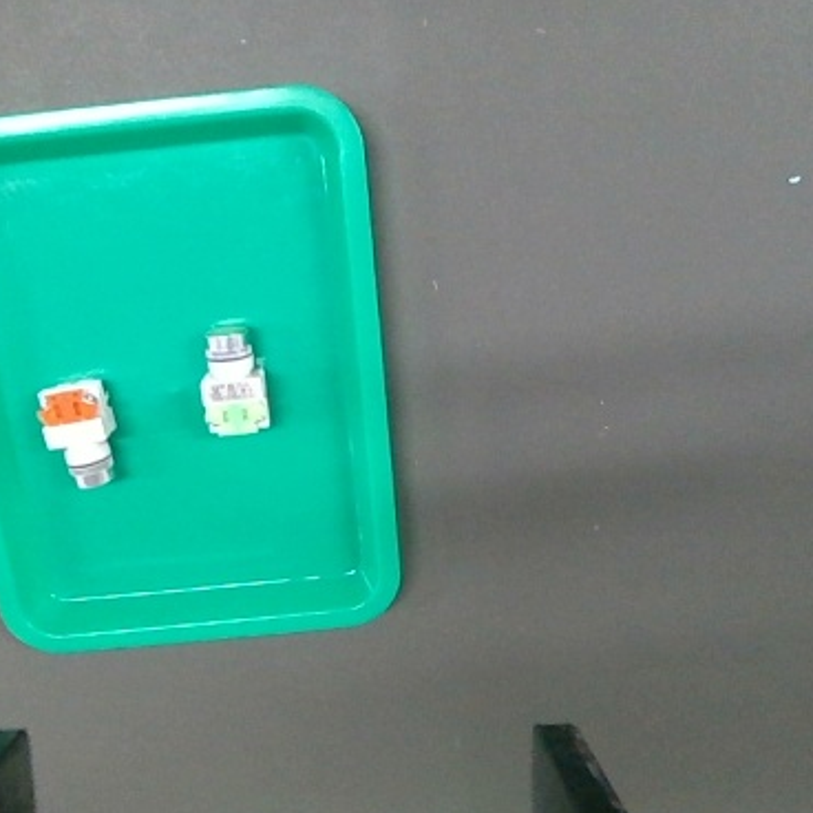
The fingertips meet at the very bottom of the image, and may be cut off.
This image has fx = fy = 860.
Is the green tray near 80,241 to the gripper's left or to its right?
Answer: Looks like left.
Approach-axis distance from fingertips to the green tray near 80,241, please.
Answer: 36.2 centimeters along the approach axis.
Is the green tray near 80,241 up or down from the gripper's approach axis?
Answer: You'd move up.
